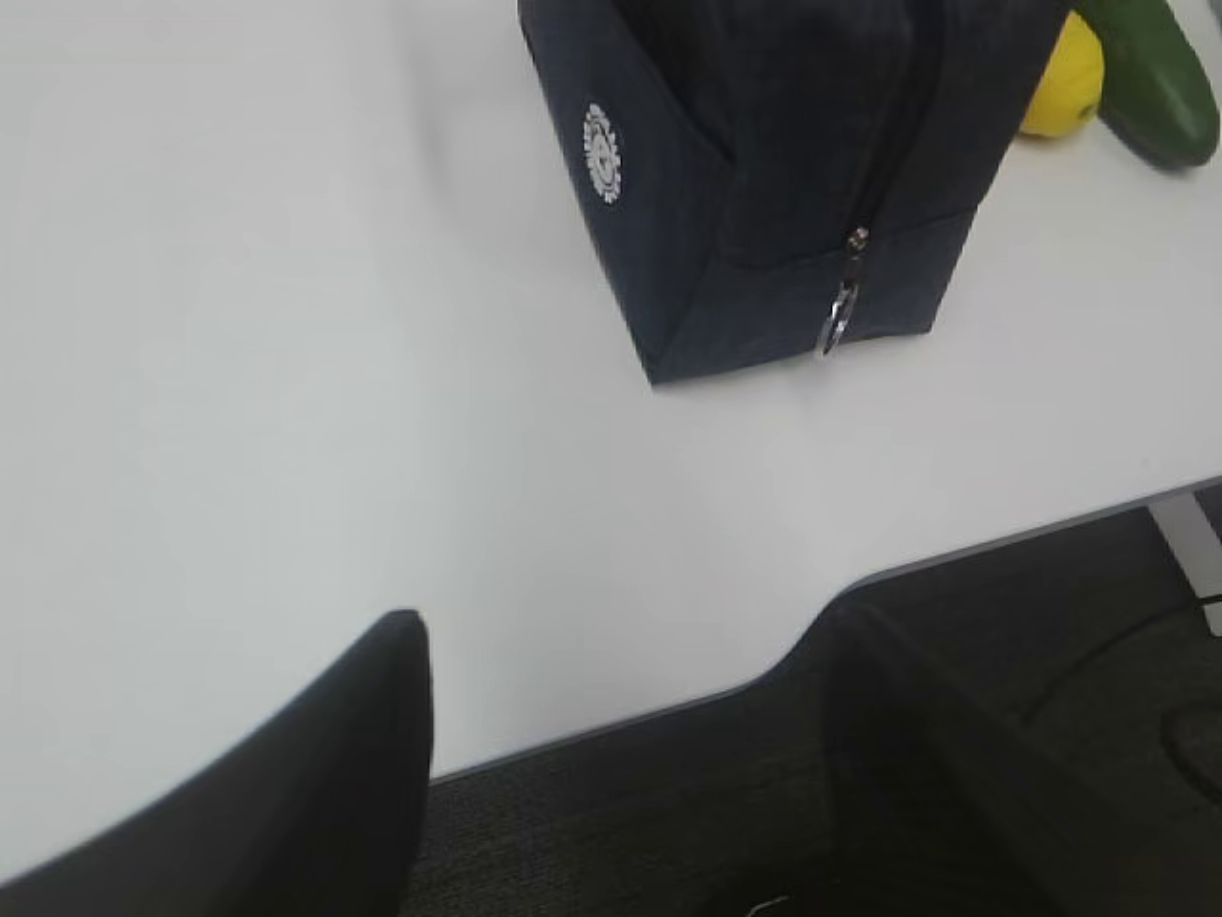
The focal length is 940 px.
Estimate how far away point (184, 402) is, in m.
0.35
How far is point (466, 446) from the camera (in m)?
0.35
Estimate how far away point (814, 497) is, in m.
0.35
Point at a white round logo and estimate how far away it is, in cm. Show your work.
Position in the image: (600, 144)
Edge pixels: (593, 103), (611, 203)
Apparent size = √((611 − 593)² + (203 − 103)²) = 102 px
Actual size ≈ 3.4 cm
Depth = focal length × actual size ÷ apparent size = 940 × 3.4 ÷ 102 = 31.3 cm
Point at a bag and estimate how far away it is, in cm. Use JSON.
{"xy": [783, 161], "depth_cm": 25.1}
